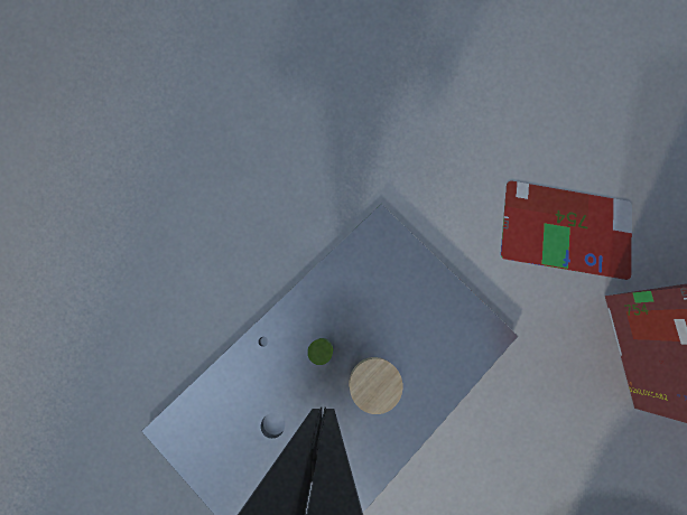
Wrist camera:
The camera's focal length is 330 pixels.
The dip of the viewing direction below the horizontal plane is 78 deg.
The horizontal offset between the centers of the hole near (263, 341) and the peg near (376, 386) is 67 mm.
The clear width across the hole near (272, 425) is 13 mm.
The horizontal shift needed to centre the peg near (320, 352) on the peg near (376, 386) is 35 mm.
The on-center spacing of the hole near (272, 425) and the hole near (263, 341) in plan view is 46 mm.
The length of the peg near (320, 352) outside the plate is 16 mm.
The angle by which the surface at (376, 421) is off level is 0 deg.
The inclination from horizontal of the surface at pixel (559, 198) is 0 deg.
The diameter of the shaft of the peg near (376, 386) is 29 mm.
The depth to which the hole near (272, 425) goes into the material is 6 mm.
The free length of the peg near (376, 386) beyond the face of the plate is 9 mm.
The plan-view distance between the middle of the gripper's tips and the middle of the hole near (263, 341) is 44 mm.
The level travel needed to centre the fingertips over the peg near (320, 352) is 20 mm.
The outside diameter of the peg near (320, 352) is 13 mm.
